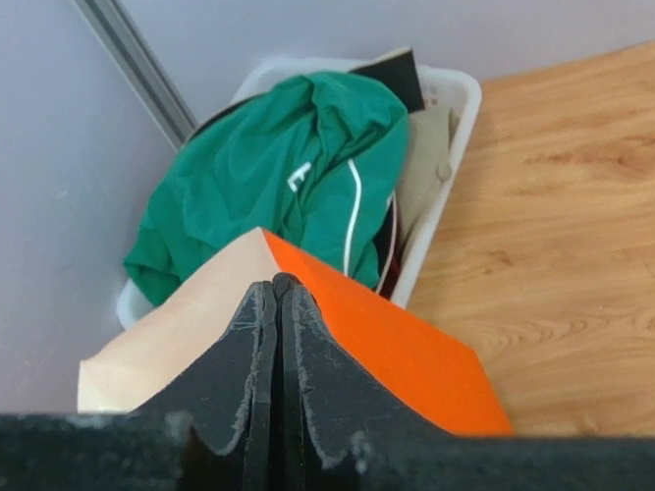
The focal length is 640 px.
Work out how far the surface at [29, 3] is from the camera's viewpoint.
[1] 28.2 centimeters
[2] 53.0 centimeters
[2] 53.0 centimeters
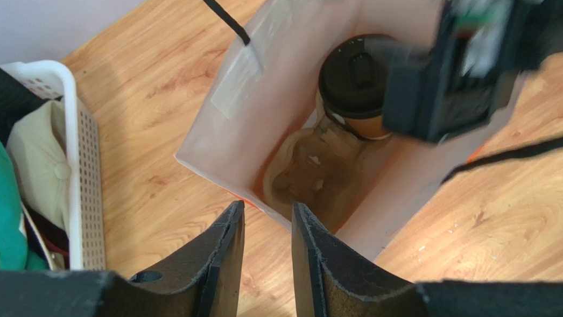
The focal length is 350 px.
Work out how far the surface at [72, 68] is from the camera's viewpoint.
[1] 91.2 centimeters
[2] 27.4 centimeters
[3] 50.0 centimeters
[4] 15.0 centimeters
[3] 50.0 centimeters
